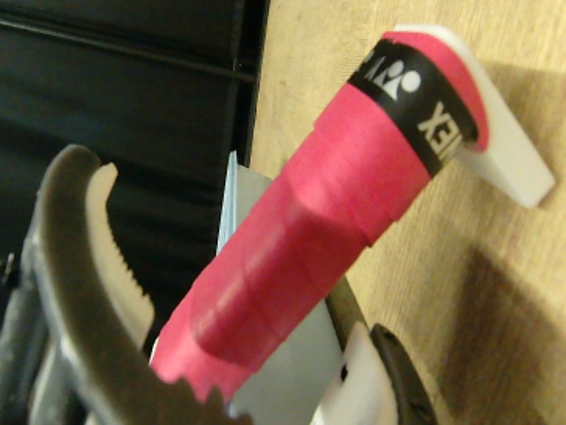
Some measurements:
What's the range from the camera to the spot at (111, 30)?
(A) 136 centimeters (B) 71 centimeters
=> B
From where the camera is, is the spot at (24, 35) the more distant one compared to the spot at (207, 210)?
(A) No (B) Yes
=> A
Estimate the distance that separates the spot at (154, 242) and the spot at (111, 30).
(A) 61 centimeters (B) 40 centimeters
=> B
What's the depth of the spot at (154, 242) in this frame?
(A) 125 centimeters (B) 176 centimeters (C) 88 centimeters
=> C
How far does the spot at (151, 115) lie from the point of view of this shot?
(A) 41 centimeters (B) 148 centimeters (C) 78 centimeters (D) 281 centimeters
=> C
